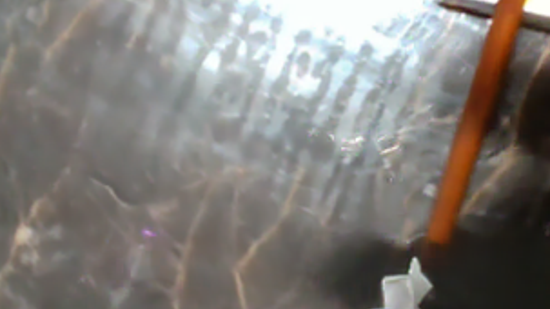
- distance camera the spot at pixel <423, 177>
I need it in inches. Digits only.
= 10.8
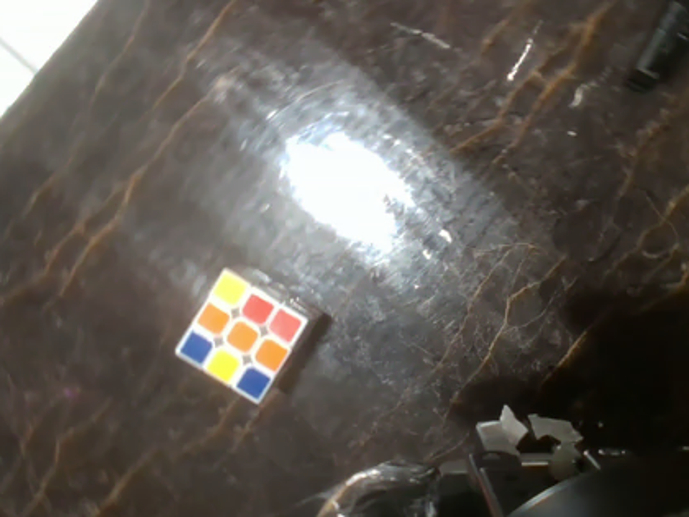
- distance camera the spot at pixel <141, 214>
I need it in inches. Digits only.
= 18.7
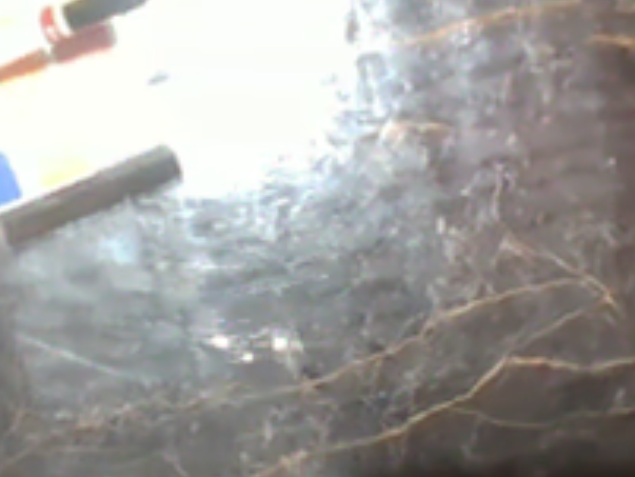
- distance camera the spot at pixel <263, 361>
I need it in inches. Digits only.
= 16.7
